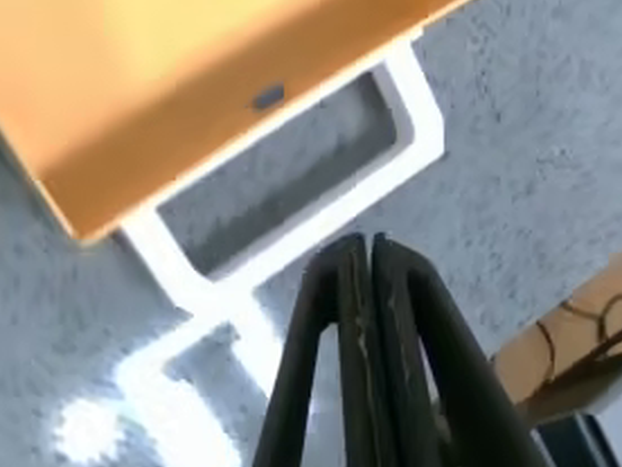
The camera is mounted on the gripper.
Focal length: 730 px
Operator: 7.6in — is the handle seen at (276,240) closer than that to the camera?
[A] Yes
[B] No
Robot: [B] No
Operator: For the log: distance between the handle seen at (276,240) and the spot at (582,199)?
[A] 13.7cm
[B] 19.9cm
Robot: [B] 19.9cm
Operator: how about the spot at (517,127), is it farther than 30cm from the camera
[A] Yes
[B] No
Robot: [A] Yes
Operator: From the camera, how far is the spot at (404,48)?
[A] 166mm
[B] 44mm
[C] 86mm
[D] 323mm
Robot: [D] 323mm
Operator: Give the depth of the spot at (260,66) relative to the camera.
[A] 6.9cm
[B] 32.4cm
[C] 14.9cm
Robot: [B] 32.4cm
